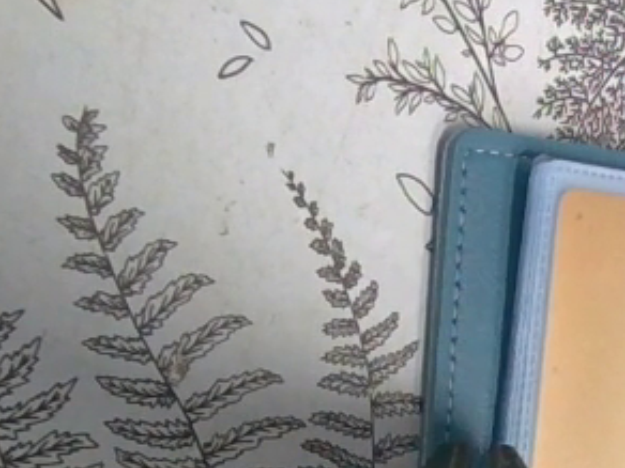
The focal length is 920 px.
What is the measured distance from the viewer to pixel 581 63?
161 mm

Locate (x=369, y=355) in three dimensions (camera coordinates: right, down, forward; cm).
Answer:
(0.9, 1.9, 14.1)

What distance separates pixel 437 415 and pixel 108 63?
0.232 ft

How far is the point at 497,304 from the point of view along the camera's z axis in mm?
148

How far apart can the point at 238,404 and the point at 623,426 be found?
0.071m

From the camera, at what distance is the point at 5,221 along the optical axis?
4.52 inches

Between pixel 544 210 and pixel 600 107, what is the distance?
3.1cm

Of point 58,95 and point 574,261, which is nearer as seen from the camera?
point 58,95

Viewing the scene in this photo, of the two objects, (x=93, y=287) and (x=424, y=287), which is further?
(x=424, y=287)

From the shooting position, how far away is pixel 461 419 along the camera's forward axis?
147mm

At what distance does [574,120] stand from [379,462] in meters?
0.069

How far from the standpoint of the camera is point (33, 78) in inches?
4.57

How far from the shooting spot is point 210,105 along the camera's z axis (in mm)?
127

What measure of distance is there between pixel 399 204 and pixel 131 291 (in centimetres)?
4.3

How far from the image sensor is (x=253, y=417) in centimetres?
13.1

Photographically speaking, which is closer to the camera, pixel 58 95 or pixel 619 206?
pixel 58 95

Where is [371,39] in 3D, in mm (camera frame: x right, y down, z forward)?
(9, -28, 139)

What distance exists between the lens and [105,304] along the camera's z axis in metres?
0.121

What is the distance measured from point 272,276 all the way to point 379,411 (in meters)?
0.028

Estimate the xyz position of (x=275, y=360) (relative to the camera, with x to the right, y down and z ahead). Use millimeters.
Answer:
(-5, 18, 133)

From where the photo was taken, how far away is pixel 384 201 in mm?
141
